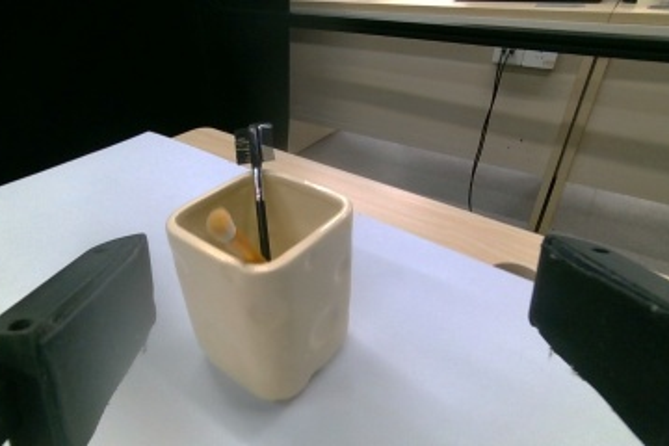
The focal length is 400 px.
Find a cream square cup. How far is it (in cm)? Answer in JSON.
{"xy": [266, 309], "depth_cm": 19.5}
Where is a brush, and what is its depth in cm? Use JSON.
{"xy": [220, 225], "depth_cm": 15.9}
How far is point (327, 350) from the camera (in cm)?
25.3
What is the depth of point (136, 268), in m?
0.084
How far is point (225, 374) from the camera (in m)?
0.264
